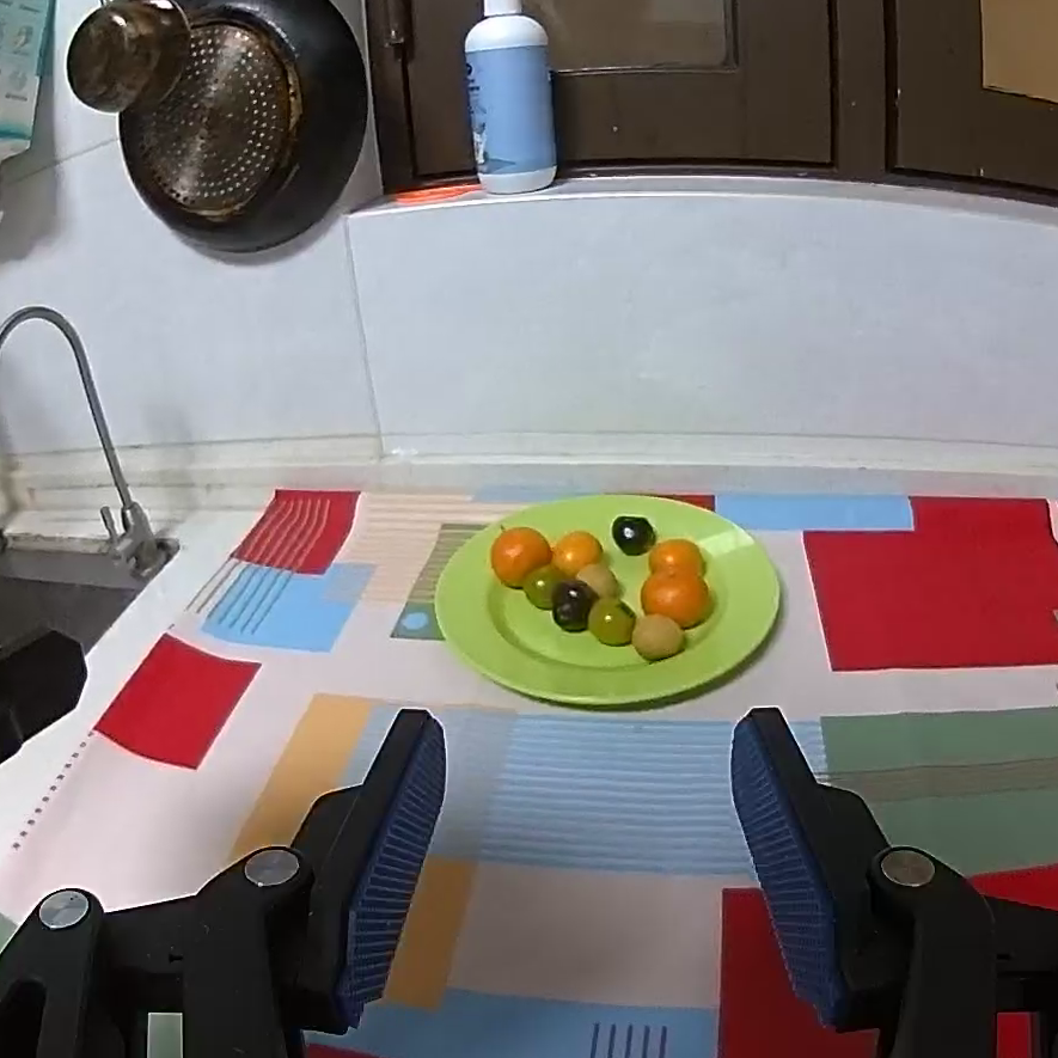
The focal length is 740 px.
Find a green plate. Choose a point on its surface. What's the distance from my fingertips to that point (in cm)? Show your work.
Where the fingertips would meet: at (594, 731), depth ~ 12.9 cm
Green plate: at (488, 621), depth ~ 45.4 cm
Ahead = object depth - fingertip depth = 45.4 - 12.9 = 32.5 cm
Right of the fingertips ~ -6.3 cm
Down from the fingertips ~ 2.1 cm
Distance = sqrt(ahead**2 + right**2 + down**2) = sqrt(32.5**2 + (-6.3)**2 + 2.1**2) = 33.2 cm
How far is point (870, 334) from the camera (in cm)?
50.0
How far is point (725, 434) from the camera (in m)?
0.557
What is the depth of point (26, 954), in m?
0.052
